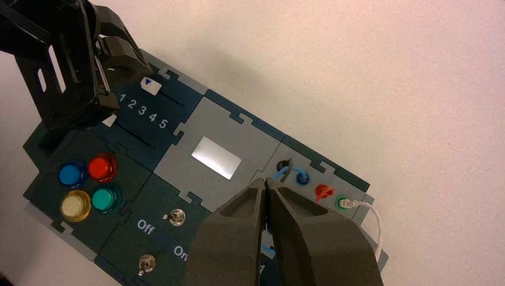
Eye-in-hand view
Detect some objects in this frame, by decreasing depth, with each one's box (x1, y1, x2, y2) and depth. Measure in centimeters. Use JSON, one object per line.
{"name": "modular control panel board", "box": [24, 52, 373, 286], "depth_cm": 26.4}
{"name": "blue push button", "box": [58, 162, 87, 188], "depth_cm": 26.4}
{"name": "red push button", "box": [88, 153, 117, 183], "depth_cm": 26.2}
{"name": "yellow push button", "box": [60, 190, 91, 222], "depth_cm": 25.9}
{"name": "green push button", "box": [92, 187, 120, 213], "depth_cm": 25.6}

